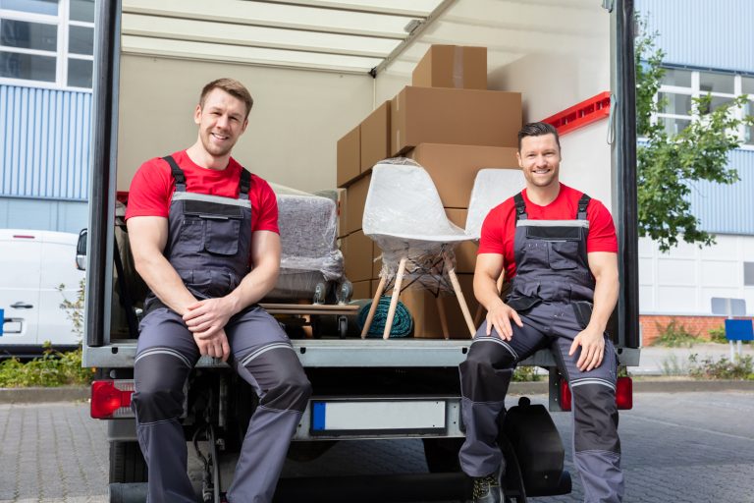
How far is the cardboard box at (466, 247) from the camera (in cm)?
495.3
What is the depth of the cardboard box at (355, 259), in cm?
600.4
